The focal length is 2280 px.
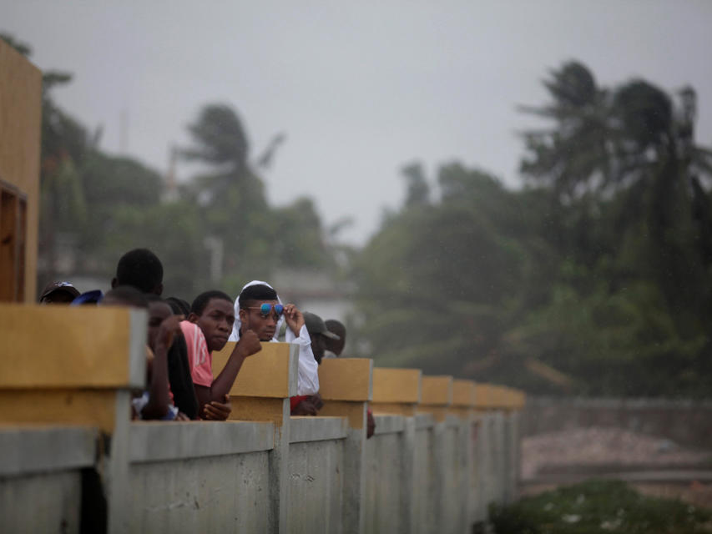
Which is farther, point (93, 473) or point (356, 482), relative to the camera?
point (356, 482)

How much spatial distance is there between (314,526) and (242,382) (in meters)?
2.08

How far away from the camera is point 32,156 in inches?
711

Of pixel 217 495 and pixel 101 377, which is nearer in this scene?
pixel 101 377

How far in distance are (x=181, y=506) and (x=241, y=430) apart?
1.29 metres

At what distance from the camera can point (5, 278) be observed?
1657 cm

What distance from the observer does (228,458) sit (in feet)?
33.1

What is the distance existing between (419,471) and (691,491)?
22008mm

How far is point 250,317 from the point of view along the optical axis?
1330 centimetres

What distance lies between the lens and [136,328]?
23.3 ft

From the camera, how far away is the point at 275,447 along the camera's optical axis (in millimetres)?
11210

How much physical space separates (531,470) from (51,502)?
57.0m

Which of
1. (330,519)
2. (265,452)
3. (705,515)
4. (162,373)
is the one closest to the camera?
(162,373)

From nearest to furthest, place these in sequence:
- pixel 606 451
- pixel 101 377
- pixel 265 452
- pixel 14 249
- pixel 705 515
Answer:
pixel 101 377 → pixel 265 452 → pixel 14 249 → pixel 705 515 → pixel 606 451

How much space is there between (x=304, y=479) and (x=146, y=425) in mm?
4653

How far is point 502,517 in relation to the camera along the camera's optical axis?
105ft

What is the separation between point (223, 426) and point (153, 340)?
34.0 inches

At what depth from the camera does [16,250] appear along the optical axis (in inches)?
664

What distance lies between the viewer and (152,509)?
8.37 m

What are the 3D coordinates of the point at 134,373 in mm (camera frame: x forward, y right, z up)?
(7151, -694, -334)

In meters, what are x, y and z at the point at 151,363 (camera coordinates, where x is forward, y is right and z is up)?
(8.78, -0.79, -0.37)

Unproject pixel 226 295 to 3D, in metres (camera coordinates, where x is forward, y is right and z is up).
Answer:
(11.69, -0.66, -0.15)

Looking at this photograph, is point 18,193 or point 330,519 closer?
point 330,519
